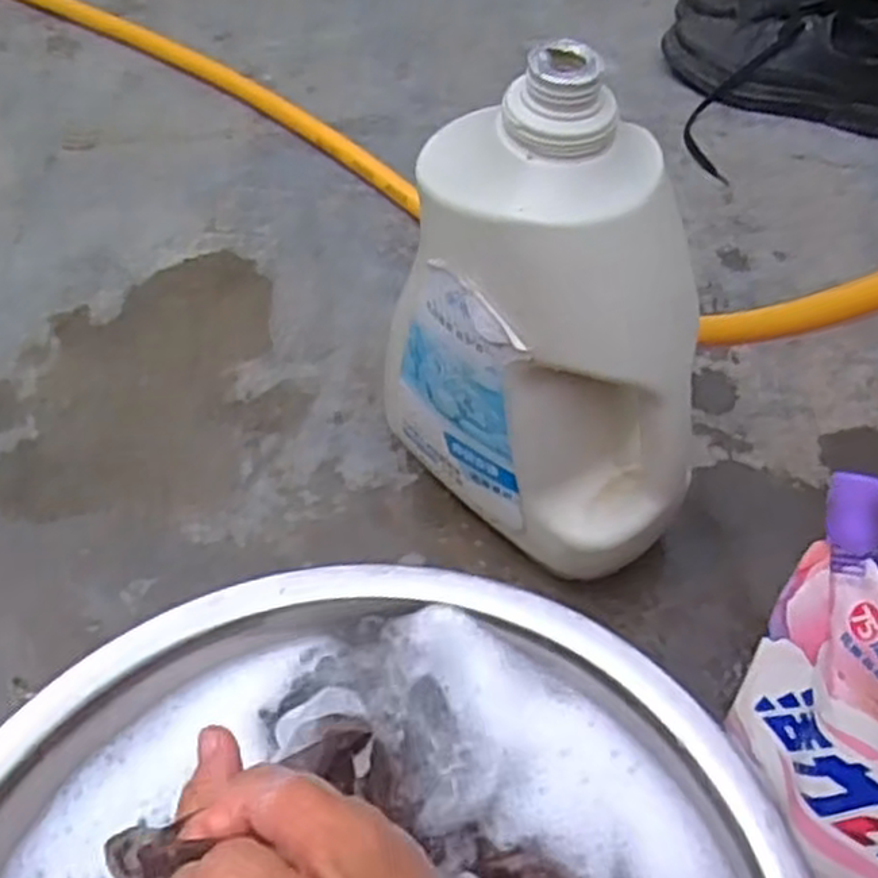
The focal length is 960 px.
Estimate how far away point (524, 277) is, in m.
0.502
